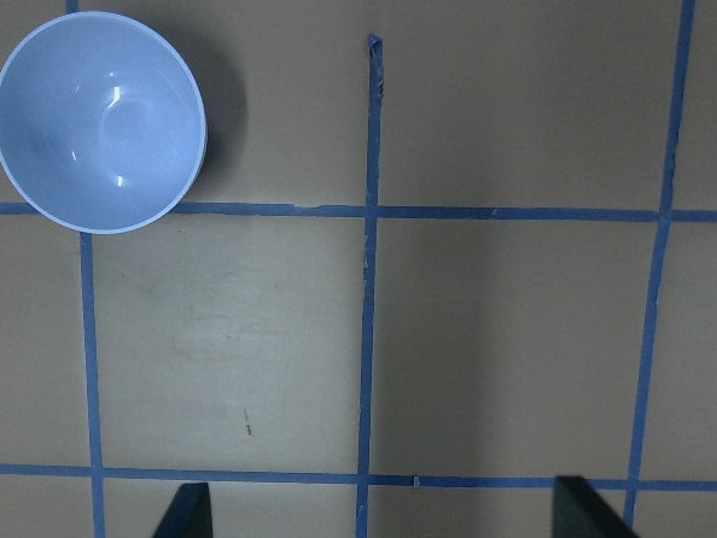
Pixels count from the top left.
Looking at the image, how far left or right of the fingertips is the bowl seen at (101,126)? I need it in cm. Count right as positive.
-20.0
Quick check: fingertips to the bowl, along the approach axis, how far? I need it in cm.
30.6
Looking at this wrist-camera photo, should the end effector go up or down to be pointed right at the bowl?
up
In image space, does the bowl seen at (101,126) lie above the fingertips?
yes
